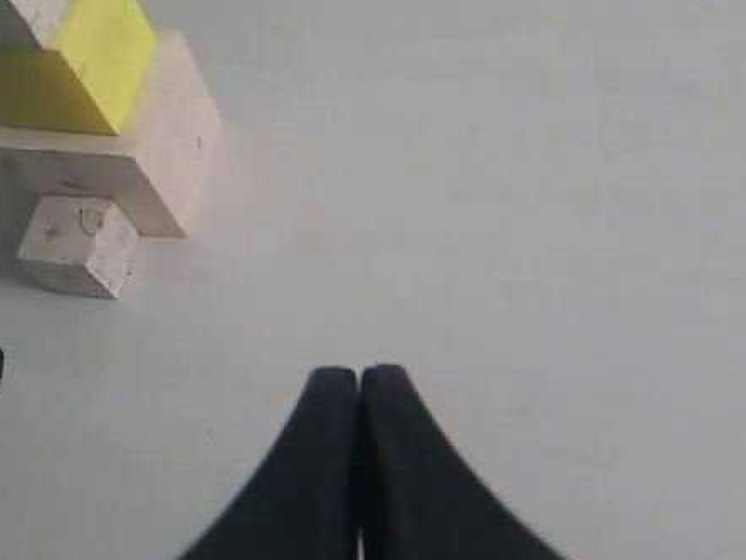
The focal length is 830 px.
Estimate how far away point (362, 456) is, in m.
0.10
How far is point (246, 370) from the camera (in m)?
0.40
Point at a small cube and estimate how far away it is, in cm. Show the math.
Pixel: (79, 243)
Endpoints: (27, 228), (129, 260)
Size in pixels = √((129 - 27)² + (260 - 228)²) = 107 px
Actual size ≈ 5.3 cm
Distance = focal length × actual size / size in pixels = 830 × 5.3 / 107 = 41.1 cm
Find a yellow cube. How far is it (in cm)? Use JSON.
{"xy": [73, 86], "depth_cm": 35.8}
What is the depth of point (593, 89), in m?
0.45
